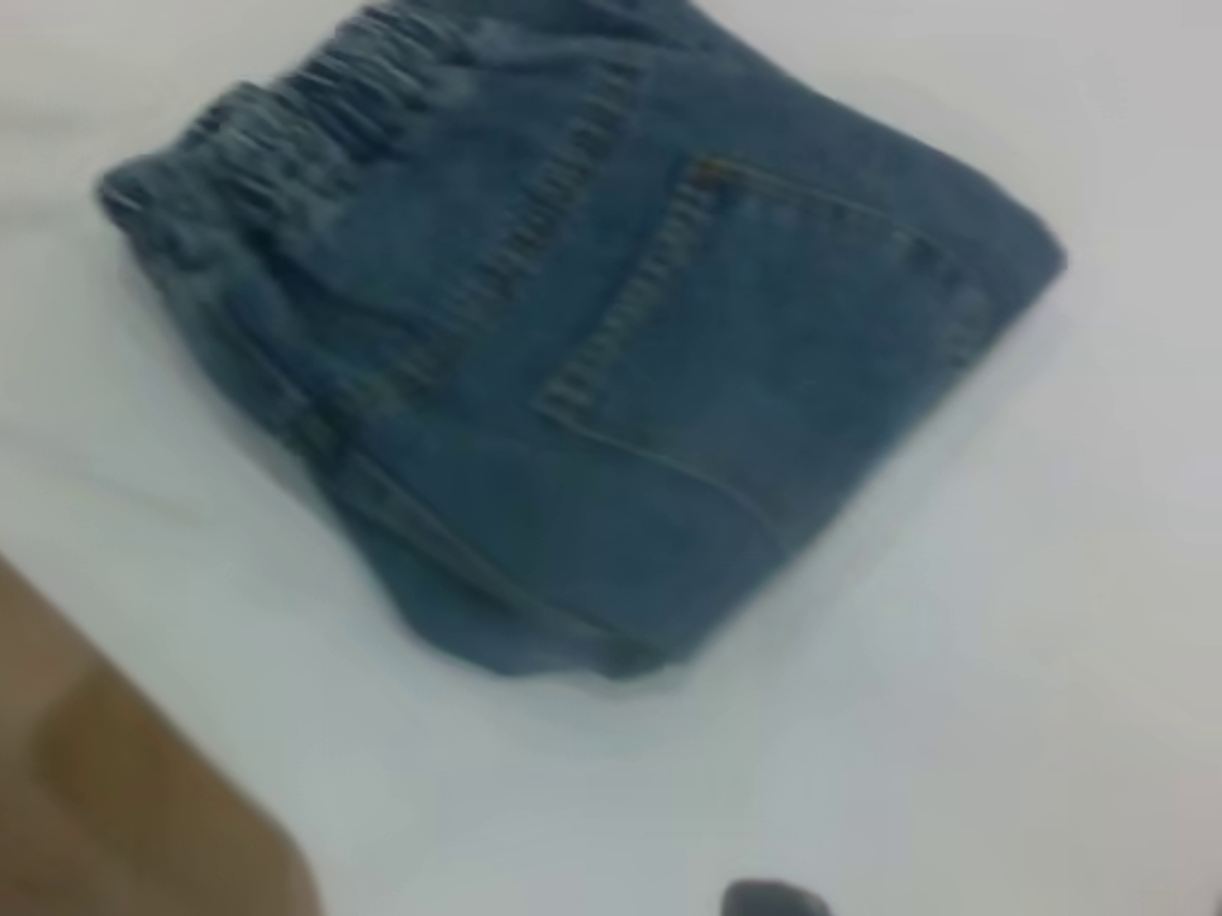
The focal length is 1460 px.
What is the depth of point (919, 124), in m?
0.555
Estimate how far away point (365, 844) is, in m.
0.461
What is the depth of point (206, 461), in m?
0.504
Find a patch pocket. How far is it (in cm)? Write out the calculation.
Location: (784, 324)
Edge pixels: (639, 263), (899, 433)
Apparent size = √((899 − 639)² + (433 − 263)²) = 311 px
Real size ≈ 10.8 cm
Distance = focal length × real size / apparent size = 1460 × 10.8 / 311 = 50.7 cm
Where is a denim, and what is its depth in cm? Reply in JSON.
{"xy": [586, 302], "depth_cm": 51.9}
